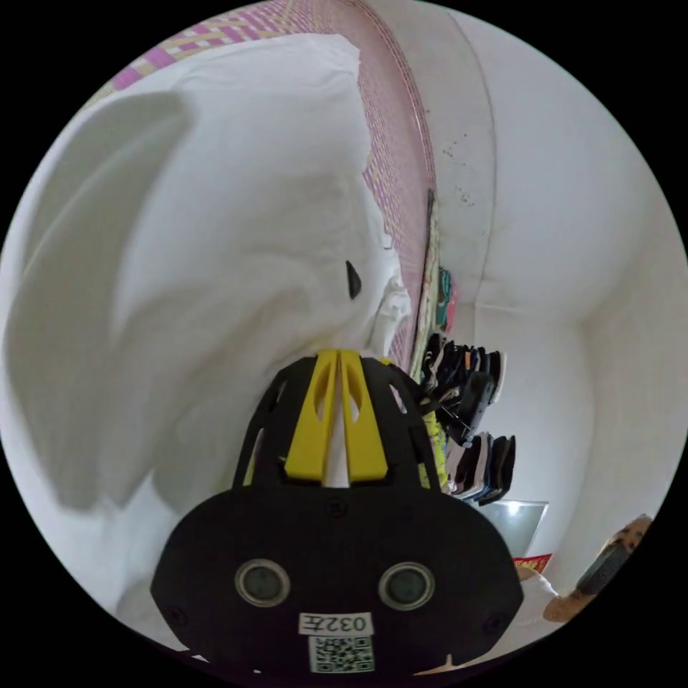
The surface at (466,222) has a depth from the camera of 151 centimeters.
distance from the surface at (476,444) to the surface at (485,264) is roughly 198 centimeters
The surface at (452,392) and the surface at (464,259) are 168 centimeters apart.
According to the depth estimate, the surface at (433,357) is 106 centimeters from the camera.
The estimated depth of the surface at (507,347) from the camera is 217 centimeters.
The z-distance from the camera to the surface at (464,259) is 192 centimeters.
